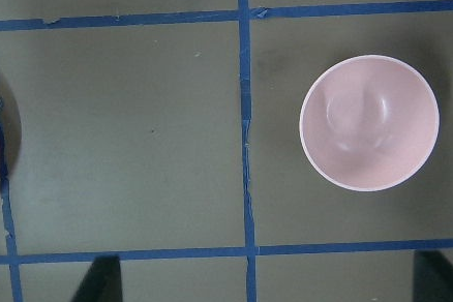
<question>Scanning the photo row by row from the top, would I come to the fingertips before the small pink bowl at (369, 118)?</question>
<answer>no</answer>
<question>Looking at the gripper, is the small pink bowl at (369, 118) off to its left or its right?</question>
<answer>right</answer>
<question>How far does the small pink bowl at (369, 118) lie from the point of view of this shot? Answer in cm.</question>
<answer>45.6</answer>
